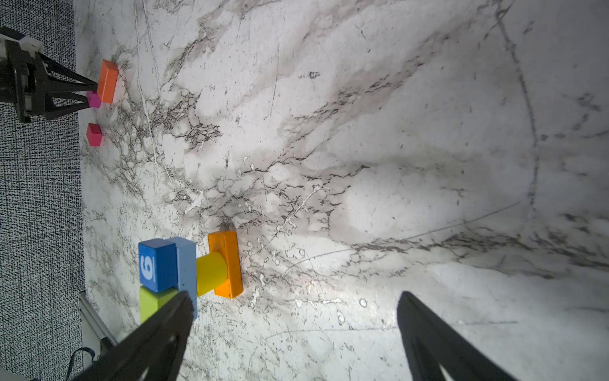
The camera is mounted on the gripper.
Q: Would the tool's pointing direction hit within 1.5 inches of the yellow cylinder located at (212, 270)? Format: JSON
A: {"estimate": false}
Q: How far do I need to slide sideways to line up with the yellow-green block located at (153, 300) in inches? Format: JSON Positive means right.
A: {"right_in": -4.0}
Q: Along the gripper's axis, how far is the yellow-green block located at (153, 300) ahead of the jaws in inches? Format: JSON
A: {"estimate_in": 1.6}
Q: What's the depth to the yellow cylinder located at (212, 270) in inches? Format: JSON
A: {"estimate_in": 7.4}
